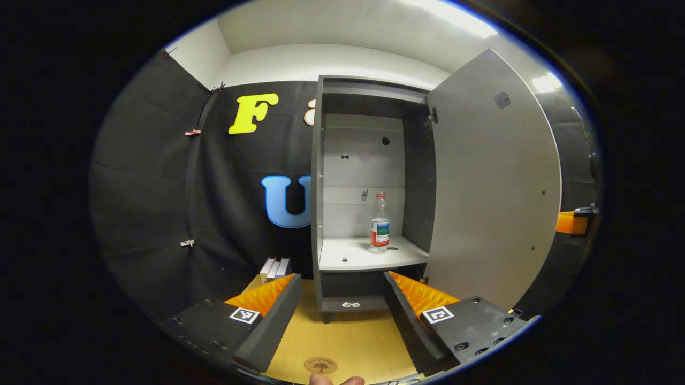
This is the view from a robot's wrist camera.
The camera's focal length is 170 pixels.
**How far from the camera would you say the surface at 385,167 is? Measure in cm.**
73.5 cm

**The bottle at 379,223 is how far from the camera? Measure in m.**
0.534 m

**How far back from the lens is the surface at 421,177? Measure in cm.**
57.7 cm

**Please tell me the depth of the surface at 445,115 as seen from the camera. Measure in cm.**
37.3 cm

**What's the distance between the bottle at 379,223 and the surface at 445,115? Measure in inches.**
17.1 in

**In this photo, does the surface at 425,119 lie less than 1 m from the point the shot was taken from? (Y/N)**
Y

